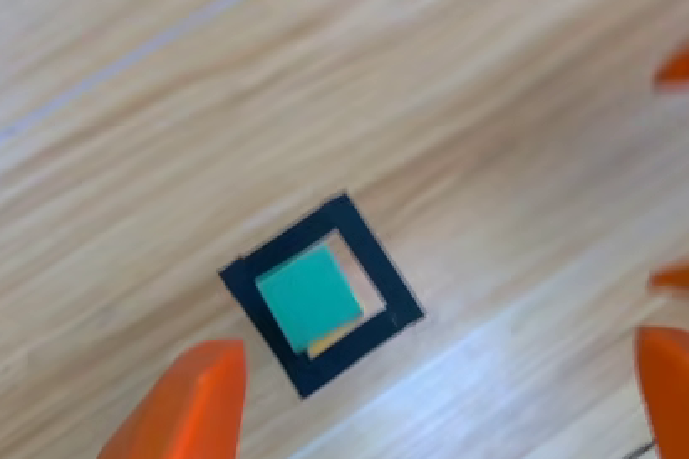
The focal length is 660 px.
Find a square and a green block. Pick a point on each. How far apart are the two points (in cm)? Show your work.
Square: at (334, 220), depth ≈ 44.9 cm
Green block: at (309, 295), depth ≈ 43.2 cm
Offset in the image plane ≈ 5.4 cm
Depth offset = 44.9 − 43.2 = 1.7 cm
Distance = √(offset in the image plane² + depth offset²) = √(5.4² + 1.7²) = 5.7 cm
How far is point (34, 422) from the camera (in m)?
0.430
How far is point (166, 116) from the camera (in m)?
0.441
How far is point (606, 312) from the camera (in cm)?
46.5
